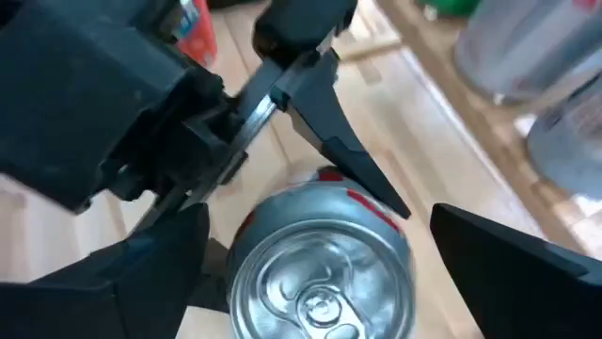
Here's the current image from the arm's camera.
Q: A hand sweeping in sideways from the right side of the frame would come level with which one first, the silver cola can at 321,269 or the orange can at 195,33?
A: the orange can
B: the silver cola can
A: B
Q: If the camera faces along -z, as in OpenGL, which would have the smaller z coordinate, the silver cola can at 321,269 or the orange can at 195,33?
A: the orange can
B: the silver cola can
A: A
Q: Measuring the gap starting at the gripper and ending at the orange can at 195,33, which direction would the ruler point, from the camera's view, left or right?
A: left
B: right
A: A
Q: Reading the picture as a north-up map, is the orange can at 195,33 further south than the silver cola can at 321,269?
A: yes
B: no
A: B
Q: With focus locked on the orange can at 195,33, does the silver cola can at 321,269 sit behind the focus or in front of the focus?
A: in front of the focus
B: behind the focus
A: A
